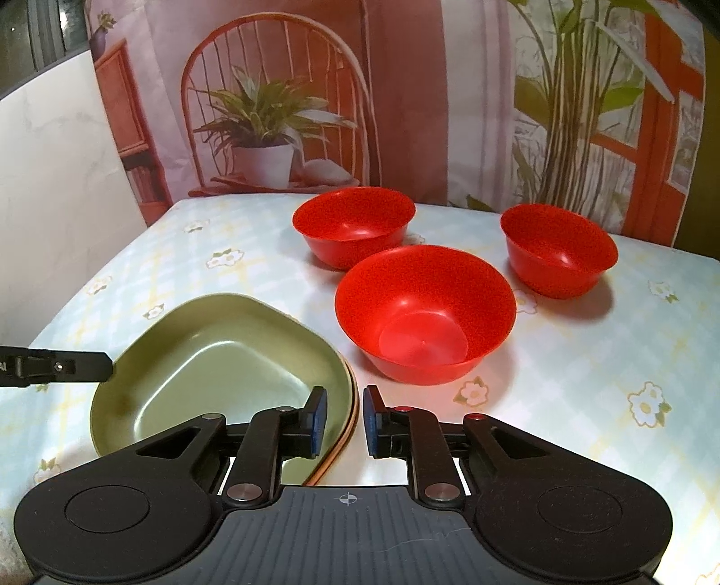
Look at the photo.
Prompt: I'd like to know the distance between pixel (299, 441) and pixel (313, 158). Use cm.
Response: 54.5

Prompt: For my depth test, please say which of pixel (592, 263) and pixel (527, 455) is the farther object.
Response: pixel (592, 263)

Prompt: Tell me: pixel (313, 158) or pixel (104, 204), which is nearer the camera?
Response: pixel (313, 158)

